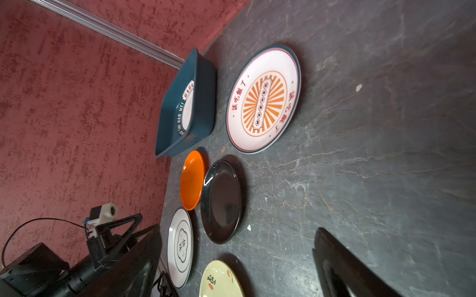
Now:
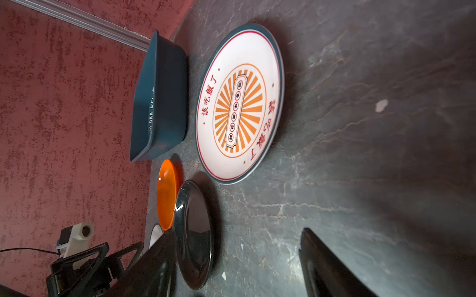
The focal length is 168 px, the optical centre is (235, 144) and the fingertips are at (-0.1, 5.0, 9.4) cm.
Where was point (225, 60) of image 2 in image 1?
[254, 69]
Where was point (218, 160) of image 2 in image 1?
[246, 140]
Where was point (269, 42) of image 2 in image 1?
[290, 55]
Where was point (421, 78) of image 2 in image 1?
[377, 71]
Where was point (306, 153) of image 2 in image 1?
[315, 122]
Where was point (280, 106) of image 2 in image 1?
[298, 94]
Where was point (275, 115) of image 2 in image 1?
[294, 100]
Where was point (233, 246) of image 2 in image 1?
[257, 202]
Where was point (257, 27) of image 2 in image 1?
[282, 46]
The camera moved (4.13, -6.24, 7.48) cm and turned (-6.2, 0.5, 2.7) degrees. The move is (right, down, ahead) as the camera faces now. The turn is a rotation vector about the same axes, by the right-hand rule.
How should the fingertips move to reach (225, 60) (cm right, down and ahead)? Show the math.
Same point in image 1: (254, 69)
Lens distortion: small
Corrected for the turn = (254, 69) rotated by (6.2, -0.5, -2.7) degrees = (249, 45)
Shift in x = 249 - 225 = 24 px
Pixels from centre = 249 - 235 = 14 px
Depth = (focal length * move right - pixels from centre * move ahead) / shift = (168 * 4.13 - 14 * 7.48) / 24 = (693.84 - 104.72) / 24 = 589.12 / 24 = 24.5 cm
Right of the camera ~ -1.4 cm
Down from the camera ~ -11.5 cm
From the fingertips = (right, down, depth) - fingertips = (-1.4, -11.5, 24.5) - (-0.1, 5.0, 9.4) = (-1.3, -16.5, 15.1) cm
Would closing now pinch that exact spot? no
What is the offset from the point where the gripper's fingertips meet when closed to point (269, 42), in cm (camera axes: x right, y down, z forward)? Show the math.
Same point in image 1: (290, 55)
Lens distortion: small
Corrected for the turn = (290, 55) rotated by (6.2, -0.5, -2.7) degrees = (287, 28)
Shift in x = 287 - 269 = 18 px
Pixels from centre = 287 - 235 = 52 px
Depth = (focal length * move right - pixels from centre * move ahead) / shift = (168 * 4.13 - 52 * 7.48) / 18 = (693.84 - 388.96) / 18 = 304.88 / 18 = 16.9 cm
Right of the camera ~ 3.5 cm
Down from the camera ~ -9.7 cm
From the fingertips = (right, down, depth) - fingertips = (3.5, -9.7, 16.9) - (-0.1, 5.0, 9.4) = (3.6, -14.7, 7.5) cm
Would closing now pinch that exact spot? no
